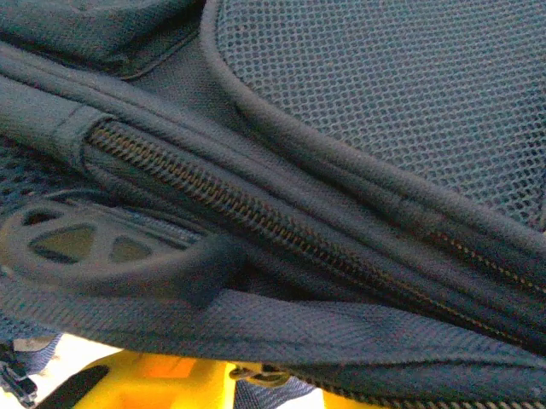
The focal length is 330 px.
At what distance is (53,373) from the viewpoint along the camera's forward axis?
19.2cm

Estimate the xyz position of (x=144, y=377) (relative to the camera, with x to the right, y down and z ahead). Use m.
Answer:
(-0.024, 0.032, 0.061)

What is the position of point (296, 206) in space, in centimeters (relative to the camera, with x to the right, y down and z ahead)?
(0.6, 0.0, 9.3)

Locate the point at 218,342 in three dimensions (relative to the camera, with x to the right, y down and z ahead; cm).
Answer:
(-1.1, 2.7, 6.6)

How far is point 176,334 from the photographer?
67 millimetres

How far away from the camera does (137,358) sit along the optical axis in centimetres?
6.7

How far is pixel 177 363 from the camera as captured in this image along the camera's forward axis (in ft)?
0.208

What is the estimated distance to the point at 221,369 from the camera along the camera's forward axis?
0.065 metres

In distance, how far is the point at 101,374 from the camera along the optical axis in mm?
62

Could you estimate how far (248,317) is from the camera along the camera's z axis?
0.070 meters

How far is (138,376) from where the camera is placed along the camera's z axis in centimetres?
6.1

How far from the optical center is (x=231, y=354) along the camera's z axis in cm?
6.6
